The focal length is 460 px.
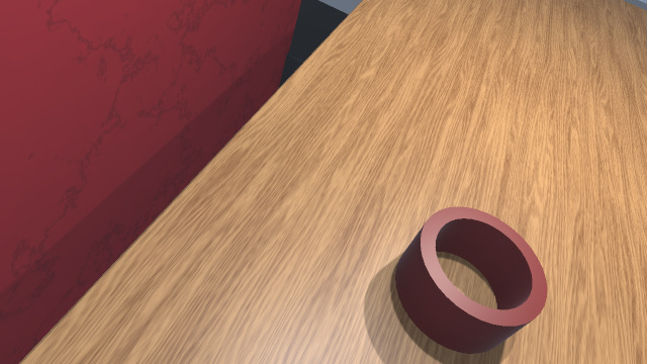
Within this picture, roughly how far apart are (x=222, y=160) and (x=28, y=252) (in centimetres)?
48.2

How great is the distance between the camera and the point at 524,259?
1.138ft

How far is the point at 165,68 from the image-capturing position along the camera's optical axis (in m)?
0.806

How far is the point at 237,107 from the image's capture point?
4.094ft

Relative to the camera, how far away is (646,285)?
0.432 m

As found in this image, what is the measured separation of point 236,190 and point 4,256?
1.555 ft

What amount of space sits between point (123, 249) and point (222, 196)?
73.8 cm

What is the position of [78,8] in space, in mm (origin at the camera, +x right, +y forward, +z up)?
(-296, 556, 210)

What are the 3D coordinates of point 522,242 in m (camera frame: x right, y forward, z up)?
(0.154, 0.356, -0.048)

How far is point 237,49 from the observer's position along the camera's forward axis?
1056 mm

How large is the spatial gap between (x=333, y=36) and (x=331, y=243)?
0.315 meters

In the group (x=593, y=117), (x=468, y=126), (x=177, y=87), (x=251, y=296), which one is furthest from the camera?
(x=177, y=87)

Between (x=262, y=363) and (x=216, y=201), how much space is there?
0.132 meters

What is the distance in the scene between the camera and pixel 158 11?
70.6 centimetres

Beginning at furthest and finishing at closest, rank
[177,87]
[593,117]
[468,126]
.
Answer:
[177,87] > [593,117] > [468,126]

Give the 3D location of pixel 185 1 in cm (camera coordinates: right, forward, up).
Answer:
(-23.0, 76.4, 30.1)

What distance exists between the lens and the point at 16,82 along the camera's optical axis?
1.709 feet

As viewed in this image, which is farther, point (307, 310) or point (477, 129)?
point (477, 129)

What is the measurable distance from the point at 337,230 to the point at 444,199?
4.76 inches

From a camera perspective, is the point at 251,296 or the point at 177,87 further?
the point at 177,87

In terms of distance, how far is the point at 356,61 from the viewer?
555 millimetres

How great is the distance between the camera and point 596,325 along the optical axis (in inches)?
15.13

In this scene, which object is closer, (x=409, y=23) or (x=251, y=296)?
(x=251, y=296)
